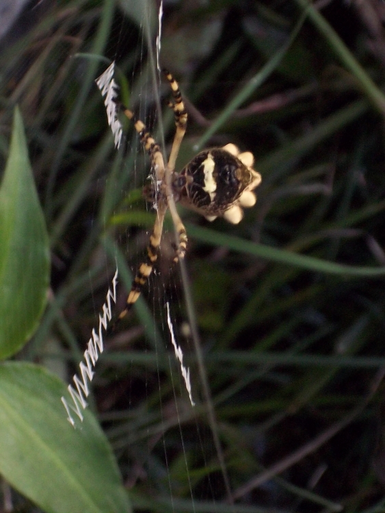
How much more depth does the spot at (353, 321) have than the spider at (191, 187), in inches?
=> 1.3
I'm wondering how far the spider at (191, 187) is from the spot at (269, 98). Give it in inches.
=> 1.8
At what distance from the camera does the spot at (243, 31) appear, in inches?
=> 6.3
